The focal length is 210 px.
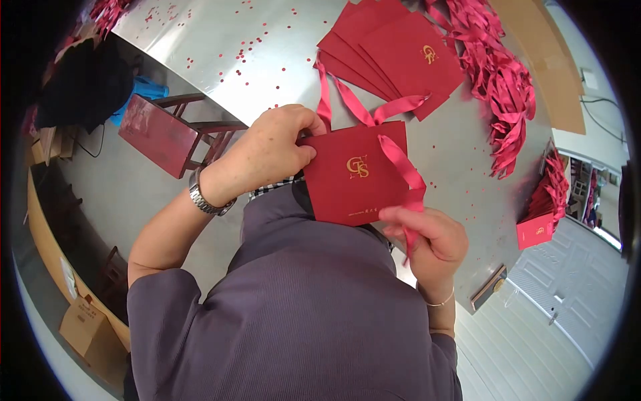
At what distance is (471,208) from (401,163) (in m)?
0.240

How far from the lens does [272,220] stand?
1.063 feet

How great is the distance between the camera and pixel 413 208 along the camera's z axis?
170mm

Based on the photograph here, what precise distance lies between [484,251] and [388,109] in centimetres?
42.7

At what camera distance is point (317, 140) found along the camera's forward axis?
0.243m

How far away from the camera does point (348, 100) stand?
0.235 m

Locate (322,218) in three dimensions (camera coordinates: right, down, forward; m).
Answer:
(-0.002, 0.010, 0.291)

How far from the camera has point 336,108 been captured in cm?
24.8

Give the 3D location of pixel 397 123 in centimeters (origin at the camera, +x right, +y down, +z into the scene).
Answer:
(9.2, -10.9, 22.8)

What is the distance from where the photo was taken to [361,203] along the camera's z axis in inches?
11.19

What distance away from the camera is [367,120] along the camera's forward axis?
0.793ft

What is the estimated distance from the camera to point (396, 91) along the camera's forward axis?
0.230 m

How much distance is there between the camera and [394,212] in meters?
0.163

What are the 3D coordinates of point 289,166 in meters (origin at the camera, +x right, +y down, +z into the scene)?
(-0.033, -0.043, 0.190)
